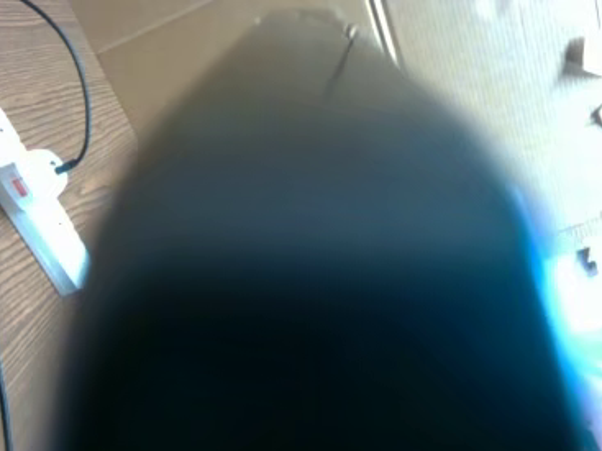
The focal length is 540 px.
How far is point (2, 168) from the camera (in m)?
0.506
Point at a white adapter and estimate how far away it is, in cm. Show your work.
Position in the image: (17, 169)
Opposite edges: (4, 211), (60, 173)
Span in the image = sqrt((60 - 4)^2 + (211 - 173)^2) = 68 px
True span ≈ 6.8 cm
Depth = focal length * true span / span in the image = 540 * 6.8 / 68 = 54.0 cm
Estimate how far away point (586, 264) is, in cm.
98.9
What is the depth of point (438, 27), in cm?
80.9
